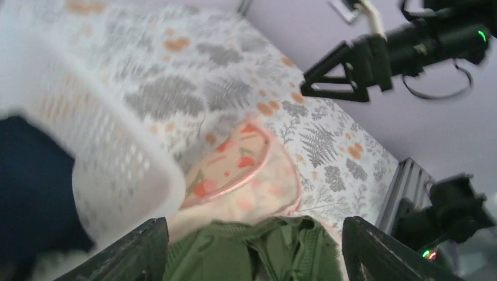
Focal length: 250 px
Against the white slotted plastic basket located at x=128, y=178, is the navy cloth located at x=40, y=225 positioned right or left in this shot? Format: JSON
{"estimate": "left"}
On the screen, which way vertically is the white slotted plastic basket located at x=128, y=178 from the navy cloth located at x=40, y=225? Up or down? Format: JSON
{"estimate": "up"}
